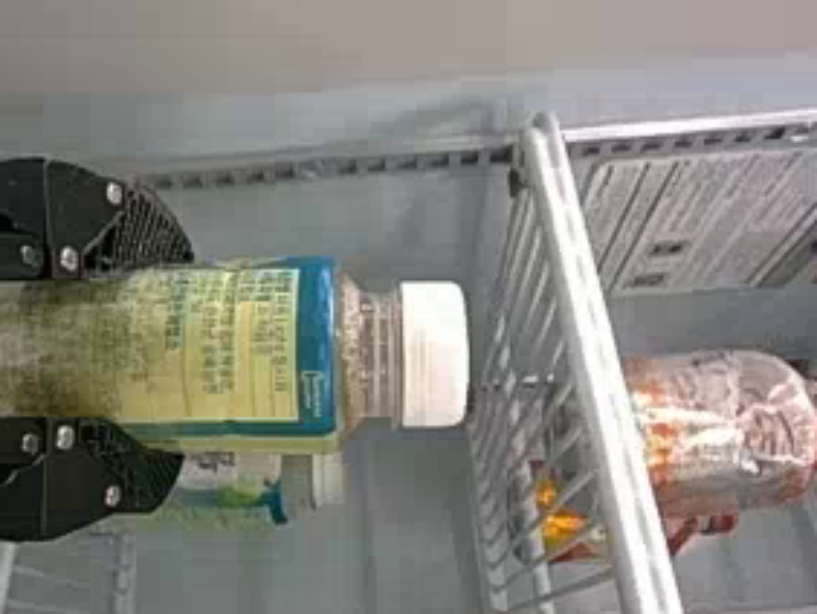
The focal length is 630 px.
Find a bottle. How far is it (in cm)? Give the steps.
Location: (244, 354)
Edge pixels: (166, 267), (166, 447)
Size in the image = 447 - 267 = 180 px
True size ~ 4.5 cm
Depth = focal length * true size / size in the image = 630 * 4.5 / 180 = 15.8 cm
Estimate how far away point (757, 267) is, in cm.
39.5
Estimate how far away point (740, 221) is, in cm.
35.0
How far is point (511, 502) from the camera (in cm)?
38.7
